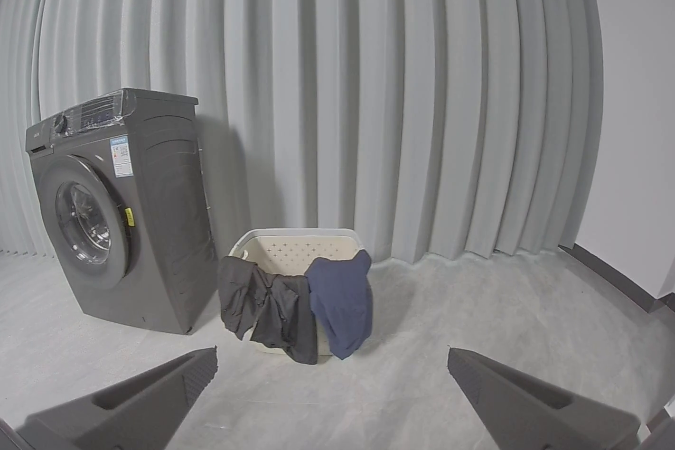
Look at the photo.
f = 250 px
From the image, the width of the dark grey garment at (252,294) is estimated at twenty-six centimetres.
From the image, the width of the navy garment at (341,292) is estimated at fifteen centimetres.
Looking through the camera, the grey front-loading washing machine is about fifty-five centimetres away.
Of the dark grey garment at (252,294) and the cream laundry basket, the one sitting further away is the cream laundry basket.
